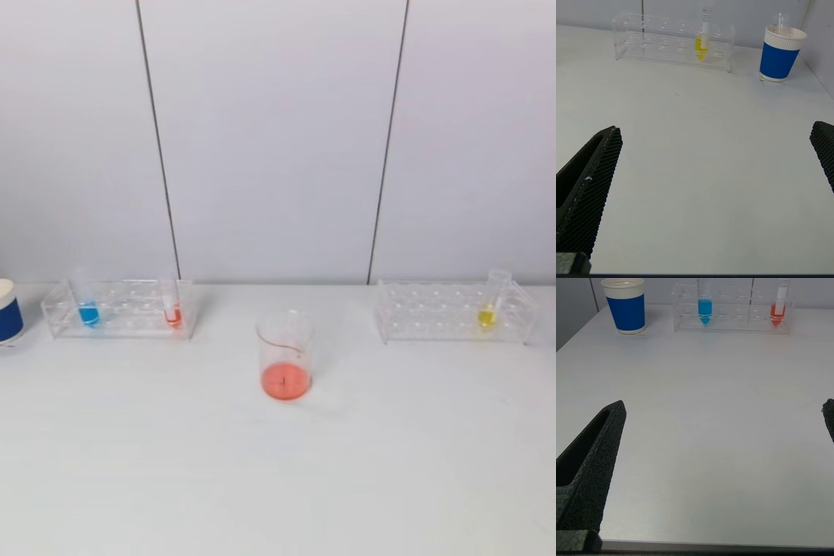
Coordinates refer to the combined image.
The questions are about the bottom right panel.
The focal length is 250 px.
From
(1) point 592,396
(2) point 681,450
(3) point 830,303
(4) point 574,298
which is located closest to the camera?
(2) point 681,450

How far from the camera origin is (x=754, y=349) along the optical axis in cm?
45.9

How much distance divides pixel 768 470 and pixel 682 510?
0.097m

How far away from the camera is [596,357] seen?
446 millimetres

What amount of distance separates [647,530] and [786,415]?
214mm

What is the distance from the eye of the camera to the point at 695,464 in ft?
0.876

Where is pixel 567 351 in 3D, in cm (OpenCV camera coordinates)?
(-23.2, -11.9, 46.6)

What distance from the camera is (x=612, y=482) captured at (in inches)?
9.91

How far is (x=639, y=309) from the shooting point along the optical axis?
0.489m

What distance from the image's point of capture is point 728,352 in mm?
450

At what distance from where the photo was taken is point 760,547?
0.669 feet

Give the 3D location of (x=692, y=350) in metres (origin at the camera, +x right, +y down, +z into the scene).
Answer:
(-0.004, -0.120, 0.458)

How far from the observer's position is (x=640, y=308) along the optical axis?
0.490m

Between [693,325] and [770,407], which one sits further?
[693,325]

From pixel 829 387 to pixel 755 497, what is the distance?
9.00 inches

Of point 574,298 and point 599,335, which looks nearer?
point 599,335

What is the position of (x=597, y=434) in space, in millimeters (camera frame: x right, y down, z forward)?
(-37, 7, 98)

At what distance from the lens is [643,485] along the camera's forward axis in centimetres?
25.1

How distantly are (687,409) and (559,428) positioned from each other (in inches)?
6.24

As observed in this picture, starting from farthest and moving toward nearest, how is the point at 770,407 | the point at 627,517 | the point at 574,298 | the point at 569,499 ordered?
the point at 574,298
the point at 770,407
the point at 627,517
the point at 569,499

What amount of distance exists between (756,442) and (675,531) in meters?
0.132

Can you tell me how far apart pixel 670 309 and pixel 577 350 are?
0.872 feet

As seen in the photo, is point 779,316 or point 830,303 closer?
point 779,316
